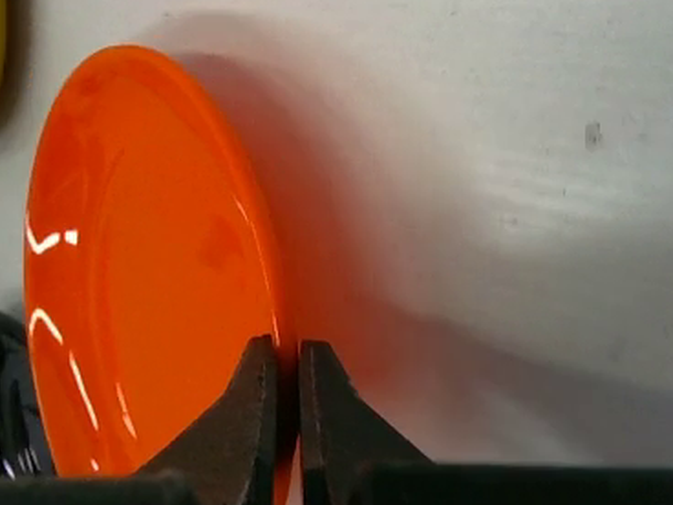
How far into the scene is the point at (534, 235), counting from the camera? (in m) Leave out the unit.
0.135

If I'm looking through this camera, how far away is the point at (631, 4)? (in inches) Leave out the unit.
4.5

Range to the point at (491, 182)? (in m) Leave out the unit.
0.139

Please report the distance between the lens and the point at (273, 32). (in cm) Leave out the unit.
16.9

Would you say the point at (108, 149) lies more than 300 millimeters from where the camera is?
no

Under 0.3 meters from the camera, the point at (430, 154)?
yes

